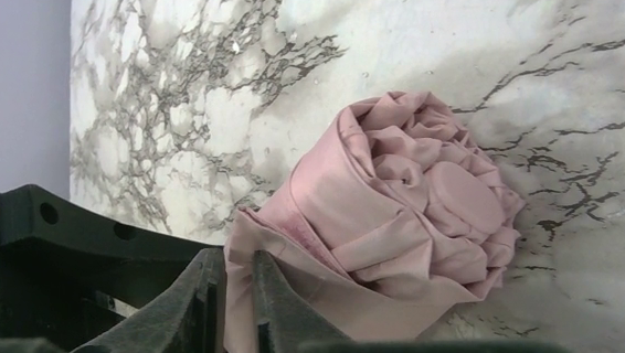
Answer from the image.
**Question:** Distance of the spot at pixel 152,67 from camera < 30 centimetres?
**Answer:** No.

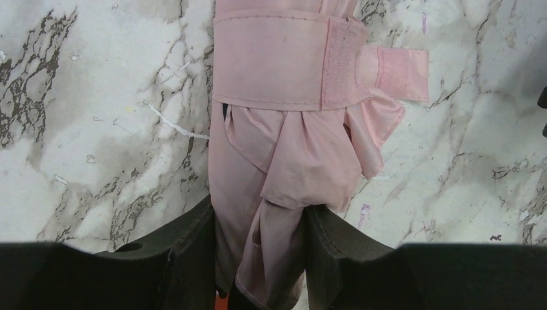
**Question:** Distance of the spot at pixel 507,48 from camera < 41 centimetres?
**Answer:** Yes.

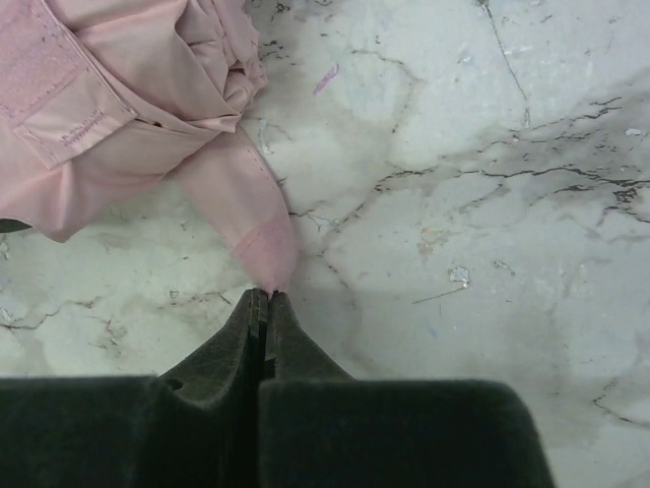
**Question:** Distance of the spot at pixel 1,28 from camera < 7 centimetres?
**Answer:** No.

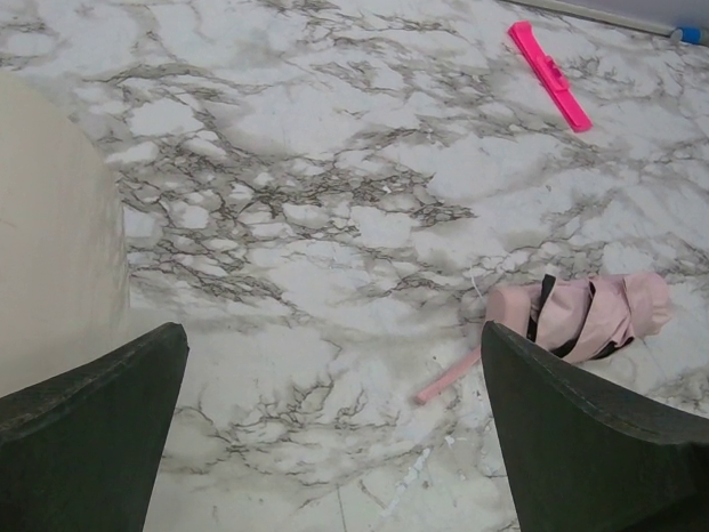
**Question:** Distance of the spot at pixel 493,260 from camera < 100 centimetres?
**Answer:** Yes.

